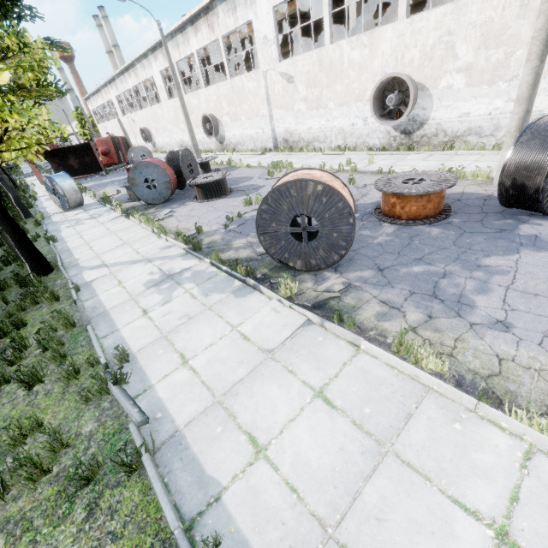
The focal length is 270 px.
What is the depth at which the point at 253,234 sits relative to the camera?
8.41m

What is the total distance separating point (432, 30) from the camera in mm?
11430

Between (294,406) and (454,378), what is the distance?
6.88ft

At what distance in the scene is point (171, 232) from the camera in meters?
10.1

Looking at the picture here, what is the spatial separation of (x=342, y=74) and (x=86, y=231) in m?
15.3

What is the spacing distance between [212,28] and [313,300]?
24709mm

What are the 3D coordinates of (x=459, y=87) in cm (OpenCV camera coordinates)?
(788, -792, 1165)

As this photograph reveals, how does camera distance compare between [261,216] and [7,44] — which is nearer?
[261,216]

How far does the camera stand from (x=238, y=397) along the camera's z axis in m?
3.85

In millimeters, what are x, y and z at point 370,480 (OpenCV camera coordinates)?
(981, 2105, 2789)

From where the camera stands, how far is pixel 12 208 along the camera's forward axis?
19594 millimetres

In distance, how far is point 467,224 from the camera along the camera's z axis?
682cm

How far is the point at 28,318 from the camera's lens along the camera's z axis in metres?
6.63

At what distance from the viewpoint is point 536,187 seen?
231 inches

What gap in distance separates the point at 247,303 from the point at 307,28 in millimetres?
40720

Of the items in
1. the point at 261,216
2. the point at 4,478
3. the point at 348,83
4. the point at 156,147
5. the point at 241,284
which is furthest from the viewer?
the point at 156,147

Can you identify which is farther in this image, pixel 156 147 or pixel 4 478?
pixel 156 147

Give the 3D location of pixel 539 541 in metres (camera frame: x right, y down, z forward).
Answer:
(2.19, 2.20, 2.25)

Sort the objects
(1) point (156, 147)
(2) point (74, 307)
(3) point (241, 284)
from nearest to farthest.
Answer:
(3) point (241, 284) → (2) point (74, 307) → (1) point (156, 147)

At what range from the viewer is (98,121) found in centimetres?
5522

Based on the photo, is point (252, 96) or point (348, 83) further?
point (252, 96)

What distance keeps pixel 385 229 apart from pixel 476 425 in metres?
5.22

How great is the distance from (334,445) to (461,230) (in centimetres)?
602
